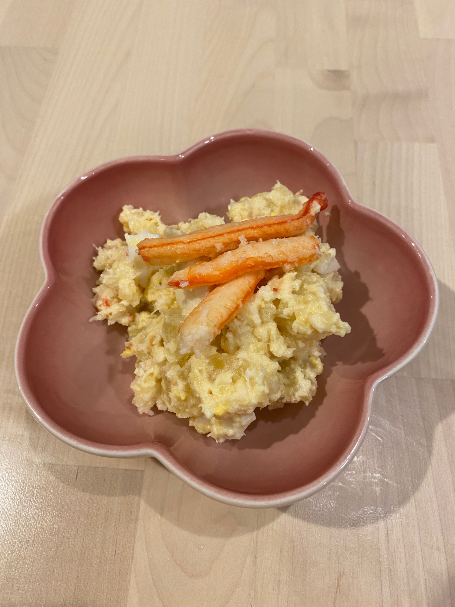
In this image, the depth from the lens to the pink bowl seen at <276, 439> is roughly 185 millimeters.
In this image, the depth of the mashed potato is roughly 168 millimeters.
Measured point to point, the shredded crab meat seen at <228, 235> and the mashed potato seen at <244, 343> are 38 millimeters apart.
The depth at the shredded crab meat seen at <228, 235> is 174 millimeters.
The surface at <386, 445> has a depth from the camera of 201 millimeters.
